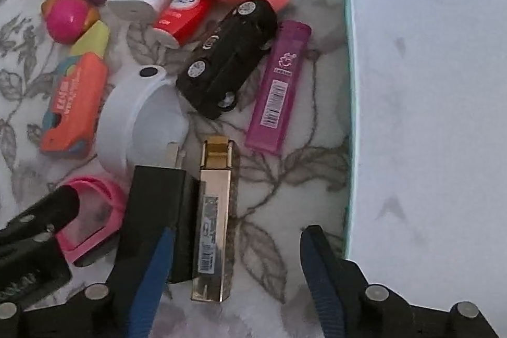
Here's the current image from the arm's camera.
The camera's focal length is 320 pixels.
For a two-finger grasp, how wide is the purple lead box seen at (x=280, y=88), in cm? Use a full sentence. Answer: Width-wise, the purple lead box seen at (x=280, y=88) comes in at 1.9 cm.
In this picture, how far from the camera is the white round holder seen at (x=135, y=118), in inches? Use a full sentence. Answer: The white round holder seen at (x=135, y=118) has a depth from the camera of 5.7 in.
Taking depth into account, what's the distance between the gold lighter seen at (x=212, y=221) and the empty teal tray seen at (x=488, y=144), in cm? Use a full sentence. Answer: Measured point to point, the gold lighter seen at (x=212, y=221) and the empty teal tray seen at (x=488, y=144) are 15.9 cm apart.
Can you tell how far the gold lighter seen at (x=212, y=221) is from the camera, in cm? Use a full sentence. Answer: The gold lighter seen at (x=212, y=221) is at a depth of 14.7 cm.
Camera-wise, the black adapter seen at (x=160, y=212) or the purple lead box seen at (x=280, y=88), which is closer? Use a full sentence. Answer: Measured from the camera, the closer of the black adapter seen at (x=160, y=212) and the purple lead box seen at (x=280, y=88) is the black adapter.
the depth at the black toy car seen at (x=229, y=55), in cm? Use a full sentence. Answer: From the viewpoint of this photo, the black toy car seen at (x=229, y=55) is 16.4 cm away.
